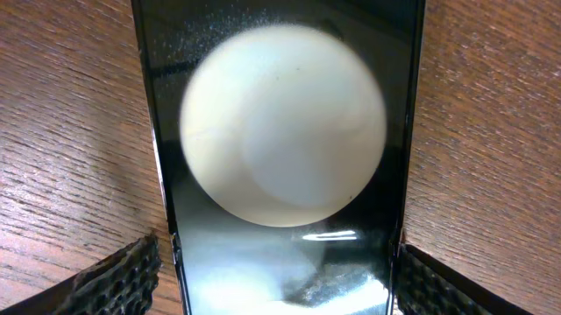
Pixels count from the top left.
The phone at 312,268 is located 0.016 m from the end effector's fingertips.
